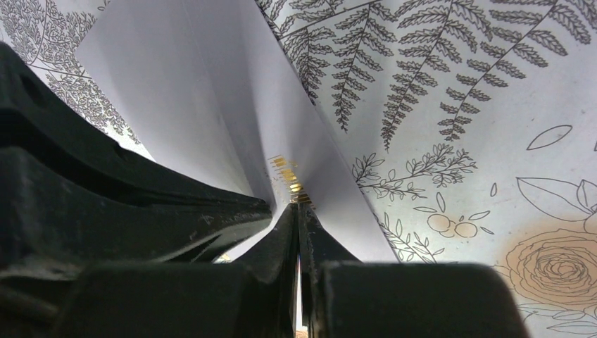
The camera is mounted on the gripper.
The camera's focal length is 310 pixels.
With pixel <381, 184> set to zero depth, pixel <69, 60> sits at 1.5 inches.
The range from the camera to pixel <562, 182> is 4.0 inches.
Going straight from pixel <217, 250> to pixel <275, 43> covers 3.6 inches.
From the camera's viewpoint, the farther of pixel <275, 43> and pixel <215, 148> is pixel <215, 148>.
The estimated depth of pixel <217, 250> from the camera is 5.4 inches.
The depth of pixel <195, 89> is 5.6 inches.
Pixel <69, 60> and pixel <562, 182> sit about 9.3 inches from each other.
